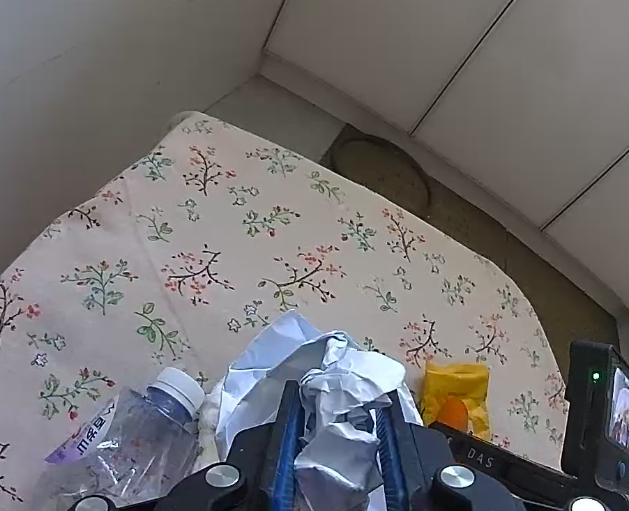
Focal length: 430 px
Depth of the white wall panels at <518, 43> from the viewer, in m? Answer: 0.710 m
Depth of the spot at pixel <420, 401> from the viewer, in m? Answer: 0.329 m
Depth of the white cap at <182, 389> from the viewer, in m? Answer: 0.234 m
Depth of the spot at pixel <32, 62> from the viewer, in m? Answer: 0.326 m
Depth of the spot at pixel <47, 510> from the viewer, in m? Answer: 0.186 m
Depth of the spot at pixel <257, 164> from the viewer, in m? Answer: 0.415 m
